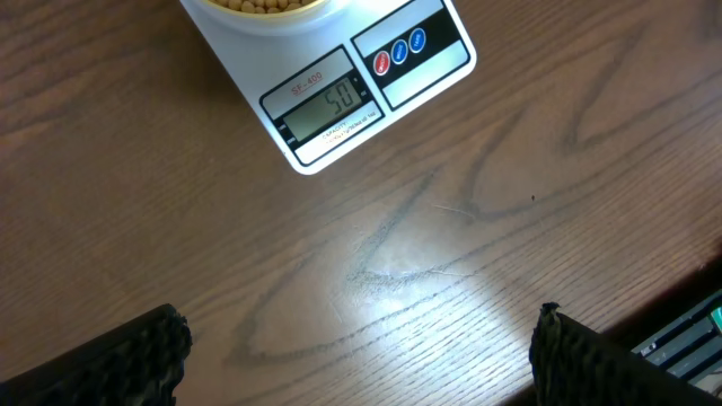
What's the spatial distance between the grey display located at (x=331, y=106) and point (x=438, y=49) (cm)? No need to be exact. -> Roughly 8 centimeters.
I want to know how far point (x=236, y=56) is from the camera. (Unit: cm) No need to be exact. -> Roughly 23 centimeters.
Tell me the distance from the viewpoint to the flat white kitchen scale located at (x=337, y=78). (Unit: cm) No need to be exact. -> Roughly 24 centimeters.
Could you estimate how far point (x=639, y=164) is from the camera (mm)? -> Roughly 289 millimeters.
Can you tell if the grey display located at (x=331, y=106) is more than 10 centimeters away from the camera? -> Yes.
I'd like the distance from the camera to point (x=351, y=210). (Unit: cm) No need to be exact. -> Roughly 28 centimeters.
